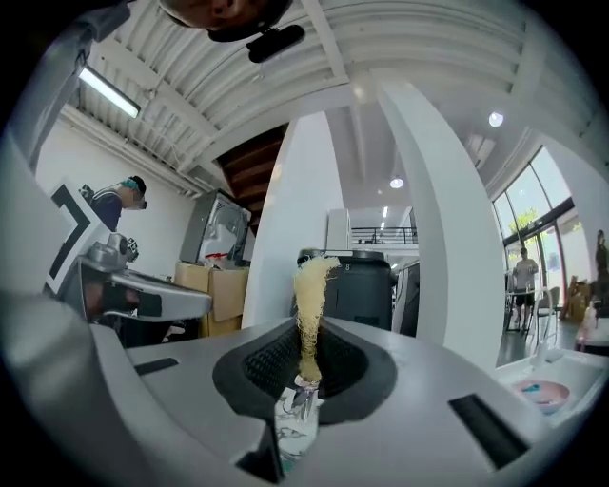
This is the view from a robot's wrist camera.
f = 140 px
The point at x=203, y=190 lies at roughly 273 cm from the camera.
Relative to the camera, the point at x=280, y=326 sits at a depth of 8 cm.
In the real scene, the point at x=300, y=141 and the point at x=257, y=190 are separated by 126 cm, point to point.
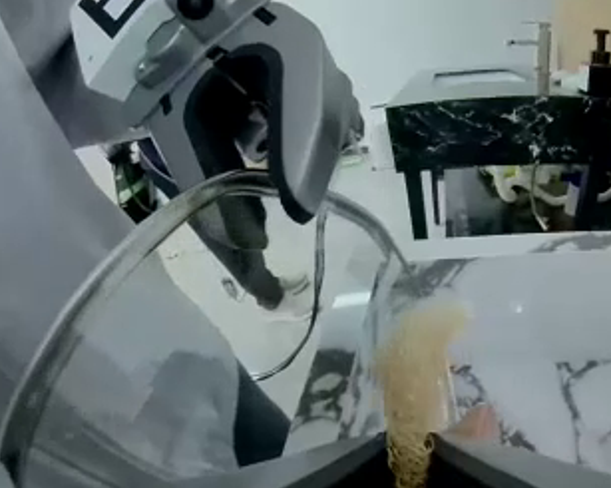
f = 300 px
The point at x=430, y=158 lies at roughly 62 cm from the camera.
Relative to the camera, the point at x=444, y=12 sits at a depth of 201 cm.
In the real scene, the point at x=490, y=164 and the point at x=430, y=158 are separated by 14 cm, point to point.
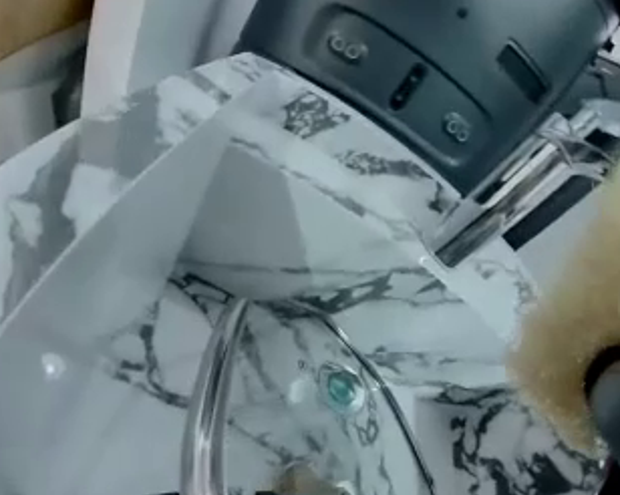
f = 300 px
The point at x=463, y=351 lies at roughly 30 cm from the camera.
Relative to the camera, the point at x=83, y=188 sits at a depth of 6 cm.
In the real scene, the point at x=83, y=188 and the point at x=160, y=439 are separated by 18 cm, point to point.
